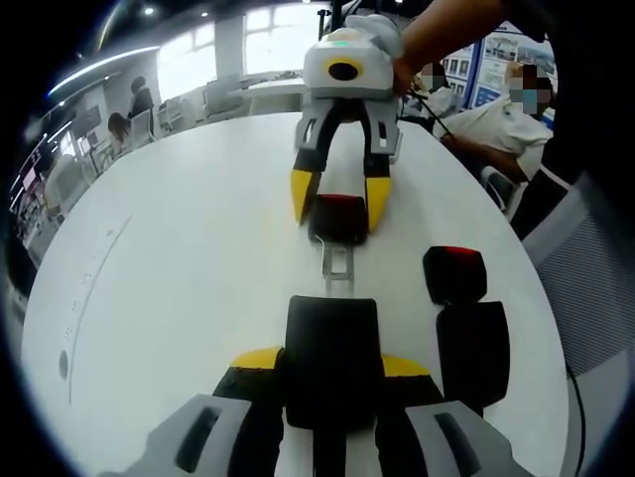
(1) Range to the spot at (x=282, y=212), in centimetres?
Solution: 21.0 cm.
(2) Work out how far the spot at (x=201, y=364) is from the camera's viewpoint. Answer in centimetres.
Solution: 11.4 cm.
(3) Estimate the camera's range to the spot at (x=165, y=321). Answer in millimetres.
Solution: 129 mm.
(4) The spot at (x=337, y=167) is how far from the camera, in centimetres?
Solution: 27.5 cm.
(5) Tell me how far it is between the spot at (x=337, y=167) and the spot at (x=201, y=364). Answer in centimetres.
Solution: 27.5 cm.
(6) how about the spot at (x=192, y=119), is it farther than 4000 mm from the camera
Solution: No.
